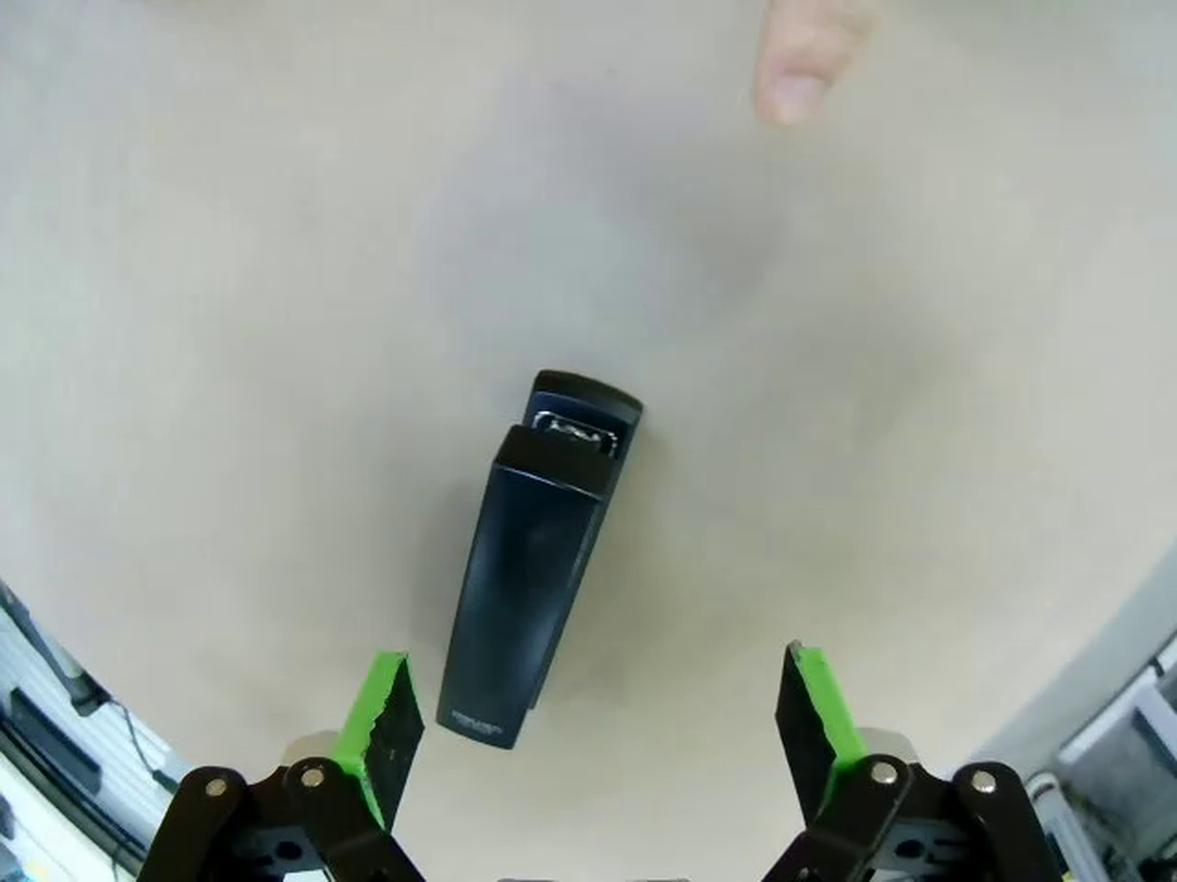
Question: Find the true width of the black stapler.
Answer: 0.027 meters

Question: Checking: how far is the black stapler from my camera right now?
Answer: 0.151 meters

